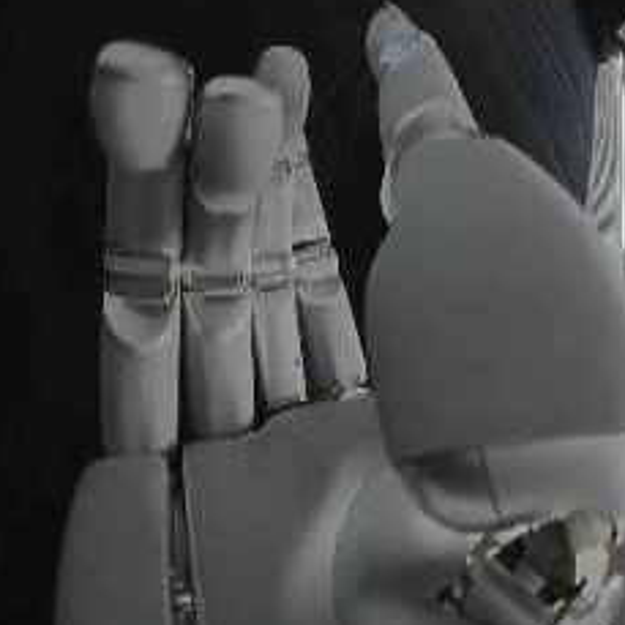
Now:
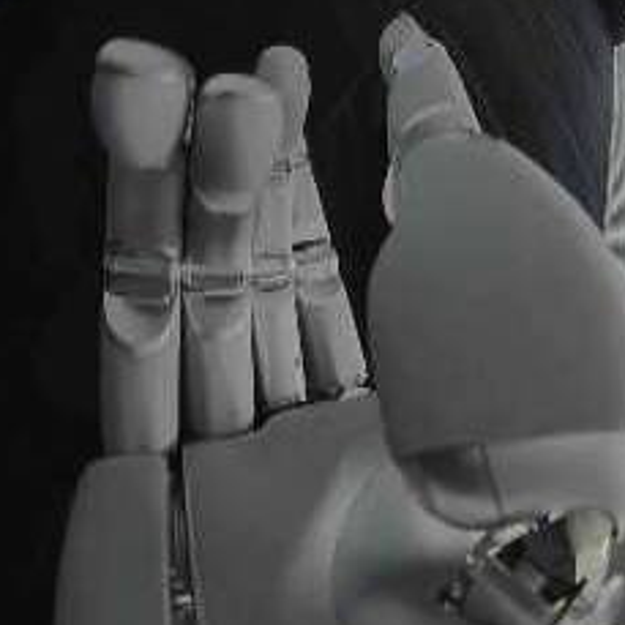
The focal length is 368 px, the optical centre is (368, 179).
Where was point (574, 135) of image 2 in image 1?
[553, 148]
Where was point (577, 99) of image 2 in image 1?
[557, 113]
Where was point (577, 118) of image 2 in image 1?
[556, 132]
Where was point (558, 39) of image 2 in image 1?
[540, 53]
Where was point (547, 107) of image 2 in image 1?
[526, 120]
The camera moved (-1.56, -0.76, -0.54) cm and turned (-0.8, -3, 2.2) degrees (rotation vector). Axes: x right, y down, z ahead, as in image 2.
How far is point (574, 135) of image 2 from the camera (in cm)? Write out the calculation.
Match in image 1: (553, 148)
Lens distortion: too large to triangulate
Depth by eye ≈ 163.3 cm
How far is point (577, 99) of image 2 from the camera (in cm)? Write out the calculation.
Match in image 1: (557, 113)
Lens distortion: too large to triangulate
Depth by eye ≈ 173.1 cm
